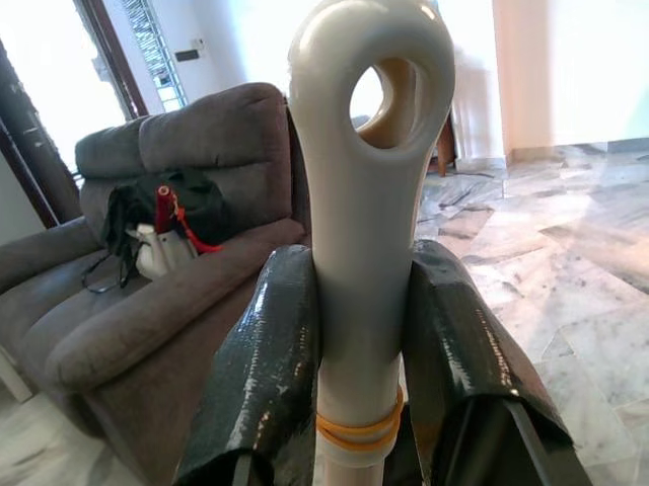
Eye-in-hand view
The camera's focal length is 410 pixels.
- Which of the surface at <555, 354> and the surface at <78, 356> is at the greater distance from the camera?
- The surface at <555, 354> is the farther one.
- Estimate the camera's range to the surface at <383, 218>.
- The camera is 7.1 cm from the surface at <383, 218>.
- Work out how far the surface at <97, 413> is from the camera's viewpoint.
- Depth: 81.8 cm.
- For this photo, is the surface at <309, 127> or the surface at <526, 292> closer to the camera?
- That's the surface at <309, 127>.
